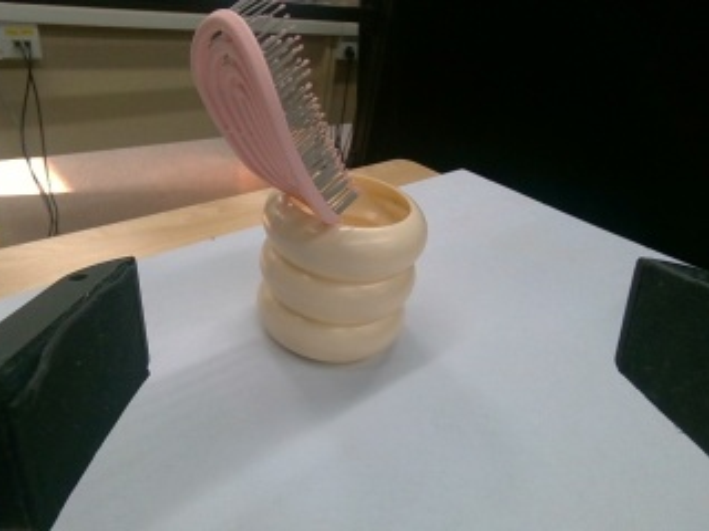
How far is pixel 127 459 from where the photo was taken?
23.5 cm

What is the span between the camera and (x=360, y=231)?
26.9 centimetres

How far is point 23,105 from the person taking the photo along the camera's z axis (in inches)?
48.12

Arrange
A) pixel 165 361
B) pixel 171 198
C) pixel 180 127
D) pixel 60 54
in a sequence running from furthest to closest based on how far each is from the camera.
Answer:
pixel 171 198
pixel 180 127
pixel 60 54
pixel 165 361

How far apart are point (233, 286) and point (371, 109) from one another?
50.87 inches

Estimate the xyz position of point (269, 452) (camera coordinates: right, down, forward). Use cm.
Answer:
(-4.6, 10.0, 25.3)

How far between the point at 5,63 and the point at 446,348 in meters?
1.36

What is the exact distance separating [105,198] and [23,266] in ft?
5.41

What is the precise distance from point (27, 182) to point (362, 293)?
1.51 meters

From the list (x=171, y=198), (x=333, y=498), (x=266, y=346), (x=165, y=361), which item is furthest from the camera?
(x=171, y=198)

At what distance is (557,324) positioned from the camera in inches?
15.68

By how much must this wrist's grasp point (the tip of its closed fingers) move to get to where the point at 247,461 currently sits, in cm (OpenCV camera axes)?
(-6.0, 9.4, 13.2)

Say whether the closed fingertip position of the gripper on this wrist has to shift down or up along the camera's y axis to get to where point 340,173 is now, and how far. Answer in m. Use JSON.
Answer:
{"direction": "up", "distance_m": 0.054}

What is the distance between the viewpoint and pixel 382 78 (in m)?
1.49

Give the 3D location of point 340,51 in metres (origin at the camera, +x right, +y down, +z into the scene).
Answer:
(-0.055, -0.791, 1.775)

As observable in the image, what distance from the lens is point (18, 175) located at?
4.479 ft

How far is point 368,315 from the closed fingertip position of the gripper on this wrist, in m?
0.18

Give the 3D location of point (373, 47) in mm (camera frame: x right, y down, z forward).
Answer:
(56, -666, 1469)

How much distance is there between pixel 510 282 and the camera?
44.3 centimetres

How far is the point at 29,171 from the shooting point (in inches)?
53.29

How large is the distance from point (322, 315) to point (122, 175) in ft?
6.64

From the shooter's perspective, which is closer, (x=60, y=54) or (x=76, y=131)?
(x=60, y=54)

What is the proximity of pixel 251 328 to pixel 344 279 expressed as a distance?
0.09 m

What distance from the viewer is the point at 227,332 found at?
0.33 m

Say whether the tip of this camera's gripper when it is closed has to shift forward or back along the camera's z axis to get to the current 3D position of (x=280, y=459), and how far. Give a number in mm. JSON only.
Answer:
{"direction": "forward", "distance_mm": 137}

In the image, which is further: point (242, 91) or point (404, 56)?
point (404, 56)

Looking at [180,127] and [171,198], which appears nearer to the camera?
[180,127]
